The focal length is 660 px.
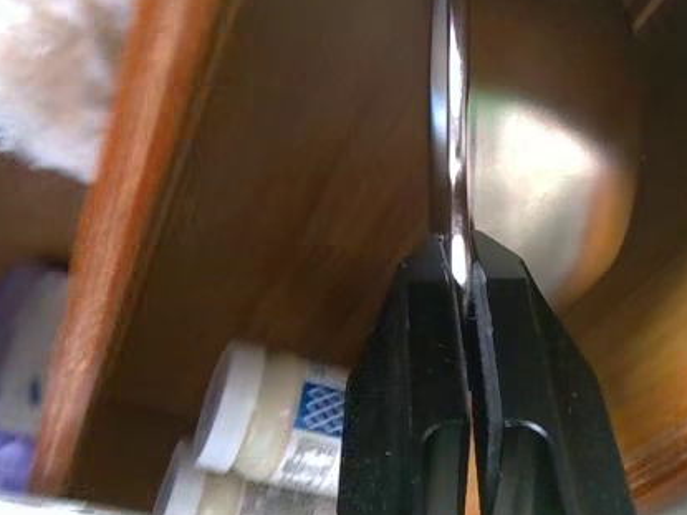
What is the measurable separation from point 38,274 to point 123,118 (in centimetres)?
29.7

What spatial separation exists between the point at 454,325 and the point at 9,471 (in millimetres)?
299

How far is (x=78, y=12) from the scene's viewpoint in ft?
0.447

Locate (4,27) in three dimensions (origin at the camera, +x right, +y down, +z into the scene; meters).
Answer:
(-0.070, -0.048, 0.138)

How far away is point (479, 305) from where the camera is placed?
87 millimetres

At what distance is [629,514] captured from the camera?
0.066 meters

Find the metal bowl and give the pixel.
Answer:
(537, 105)

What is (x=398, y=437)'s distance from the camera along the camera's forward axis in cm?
7.3

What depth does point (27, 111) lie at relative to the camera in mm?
149

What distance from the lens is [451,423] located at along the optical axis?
0.073m

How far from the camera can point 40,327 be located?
36.5 centimetres

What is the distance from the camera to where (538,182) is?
0.382ft

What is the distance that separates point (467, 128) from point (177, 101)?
4.9 cm

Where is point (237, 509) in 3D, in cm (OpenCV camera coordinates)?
(-4.7, 11.2, 30.4)

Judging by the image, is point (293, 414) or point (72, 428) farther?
point (293, 414)

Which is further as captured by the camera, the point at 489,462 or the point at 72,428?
the point at 72,428

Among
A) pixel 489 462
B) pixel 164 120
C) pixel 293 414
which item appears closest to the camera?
pixel 489 462
